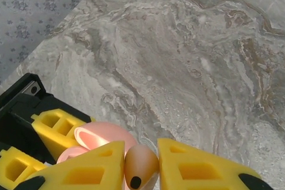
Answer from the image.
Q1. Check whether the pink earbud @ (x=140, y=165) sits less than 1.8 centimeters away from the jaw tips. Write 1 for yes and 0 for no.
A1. 1

